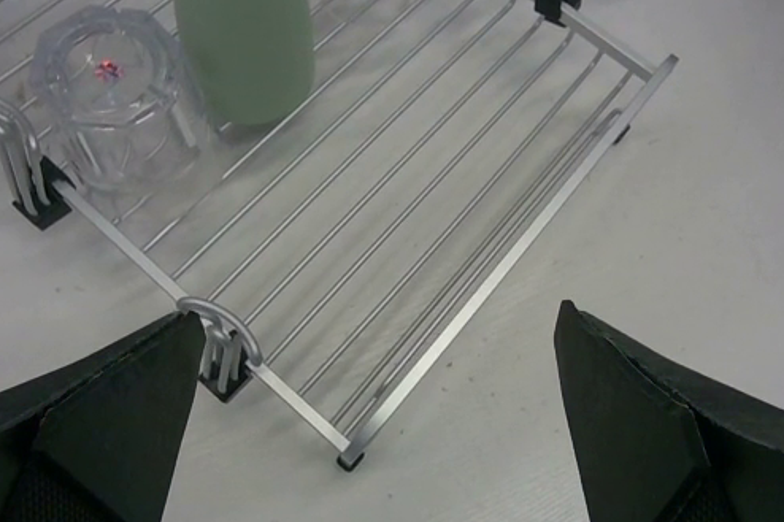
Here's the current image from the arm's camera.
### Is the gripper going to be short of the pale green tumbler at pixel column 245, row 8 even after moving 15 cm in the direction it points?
yes

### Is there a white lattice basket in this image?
no

